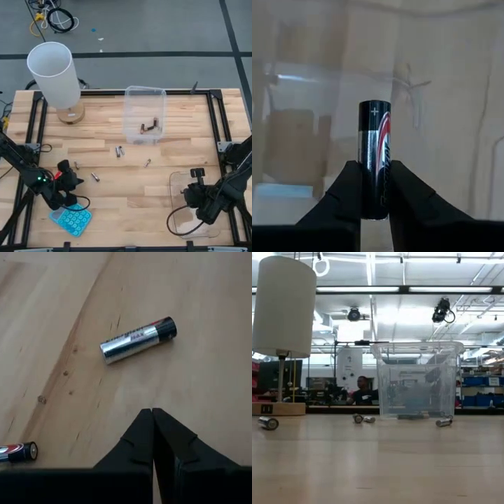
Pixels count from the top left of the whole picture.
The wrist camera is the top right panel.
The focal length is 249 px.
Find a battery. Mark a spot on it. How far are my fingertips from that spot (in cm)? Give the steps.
Where the fingertips would meet: pixel (370, 170), depth ≈ 10.9 cm
Battery: pixel (375, 154), depth ≈ 9.3 cm
Ahead = object depth - fingertip depth = 9.3 - 10.9 = -1.6 cm
Right of the fingertips ≈ 0.0 cm
Down from the fingertips ≈ -0.9 cm
Distance = sqrt(ahead^2 + right^2 + down^2) = sqrt((-1.6)^2 + 0.0^2 + (-0.9)^2) = 1.8 cm
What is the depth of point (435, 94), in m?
0.21
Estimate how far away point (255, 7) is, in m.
0.18
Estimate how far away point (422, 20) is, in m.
0.20
